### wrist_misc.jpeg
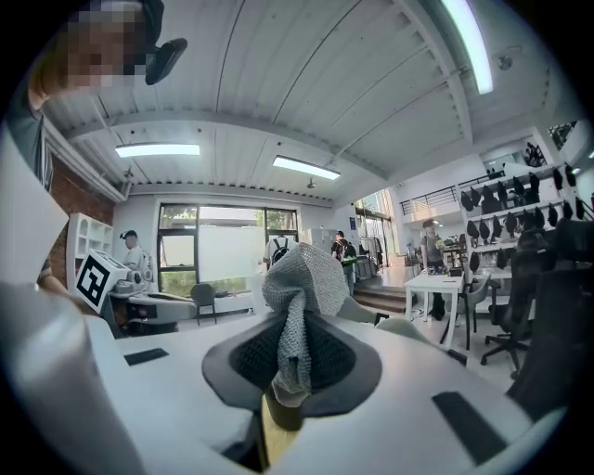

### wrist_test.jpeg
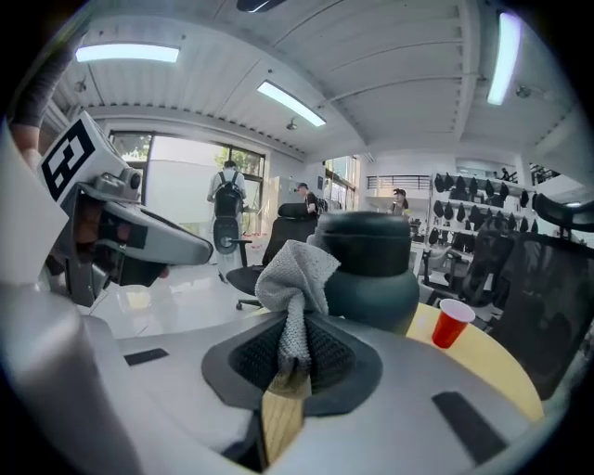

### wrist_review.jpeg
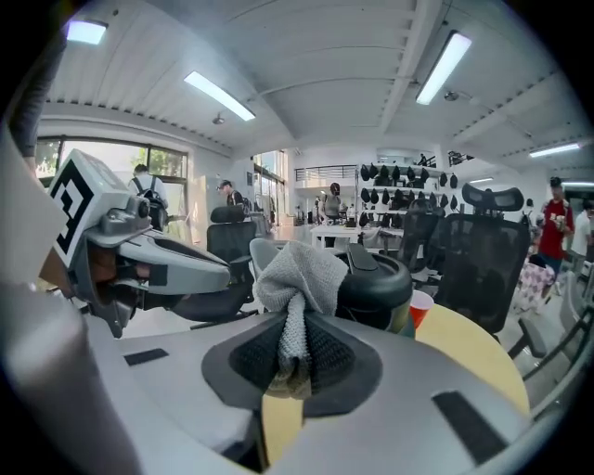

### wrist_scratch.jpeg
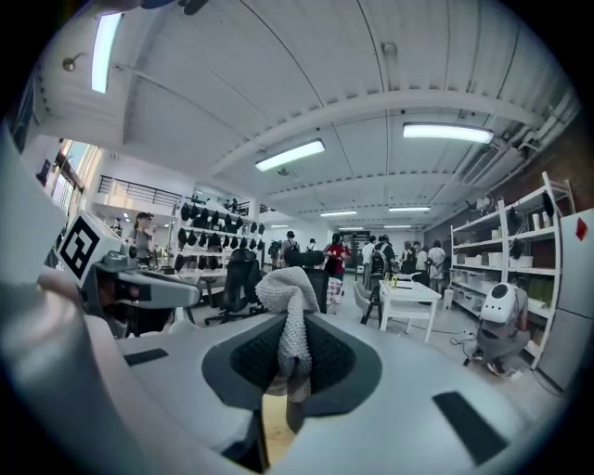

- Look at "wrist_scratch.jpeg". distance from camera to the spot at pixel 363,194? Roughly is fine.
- 3.8 m.
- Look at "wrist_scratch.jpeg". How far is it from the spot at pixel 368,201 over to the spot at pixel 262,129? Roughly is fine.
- 3.8 m.
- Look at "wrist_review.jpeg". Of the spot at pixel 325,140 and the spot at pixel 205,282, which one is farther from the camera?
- The spot at pixel 325,140.
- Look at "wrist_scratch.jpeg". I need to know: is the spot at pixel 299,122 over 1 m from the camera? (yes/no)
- Yes.
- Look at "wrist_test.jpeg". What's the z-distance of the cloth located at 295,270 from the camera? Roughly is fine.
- 0.1 m.
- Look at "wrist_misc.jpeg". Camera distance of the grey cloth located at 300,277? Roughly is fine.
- 0.1 m.
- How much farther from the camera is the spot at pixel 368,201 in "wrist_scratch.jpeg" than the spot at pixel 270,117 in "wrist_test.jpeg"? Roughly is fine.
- 2.0 m.
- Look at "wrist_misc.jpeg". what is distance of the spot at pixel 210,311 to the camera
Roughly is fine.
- 2.5 m.
